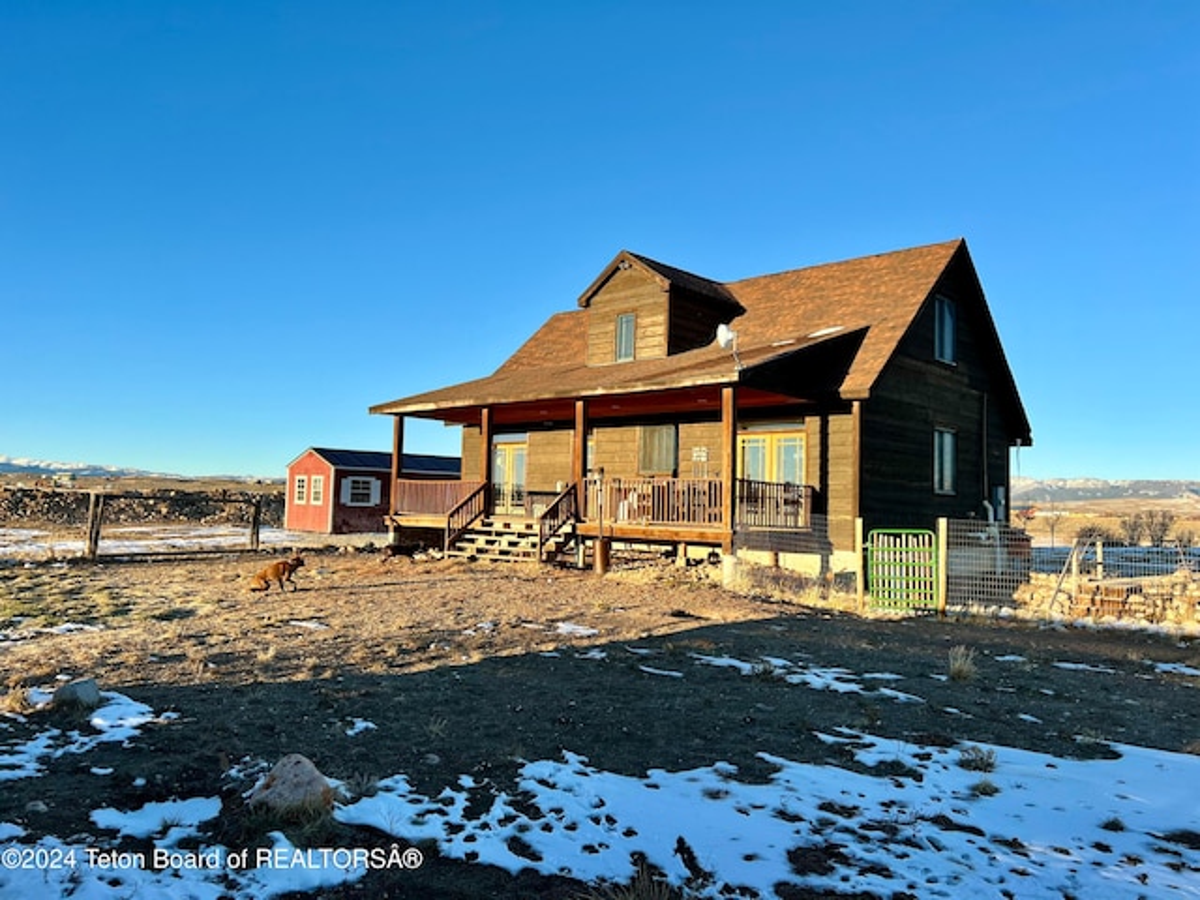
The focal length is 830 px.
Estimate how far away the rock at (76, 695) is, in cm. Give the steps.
Edges: (51, 697), (101, 697)
True size: about 37.0 cm
Size in the image = 101 - 51 = 50 px
Distance from the camera = focal length * true size / size in the image = 830 * 37.0 / 50 = 614.2 cm
